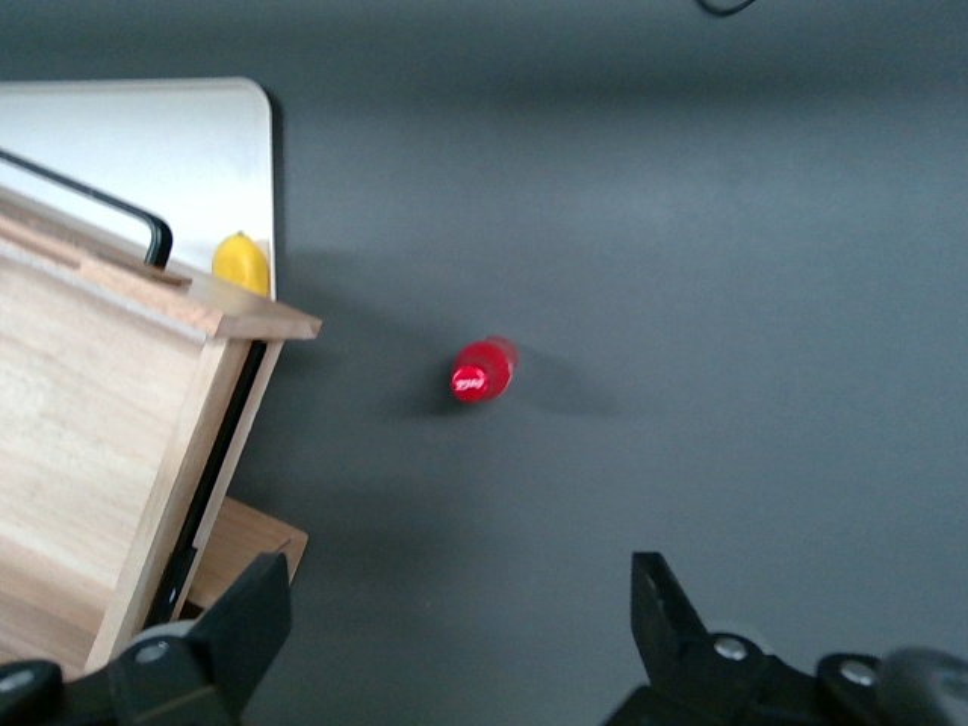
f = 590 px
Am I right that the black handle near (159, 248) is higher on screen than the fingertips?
Yes.
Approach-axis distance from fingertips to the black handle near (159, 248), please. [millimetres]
221 mm.
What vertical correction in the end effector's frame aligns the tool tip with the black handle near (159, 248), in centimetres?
9.8 cm up.
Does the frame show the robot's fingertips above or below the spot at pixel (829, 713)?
Above.
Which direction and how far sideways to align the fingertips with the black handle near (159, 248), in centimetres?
20.0 cm to the left.
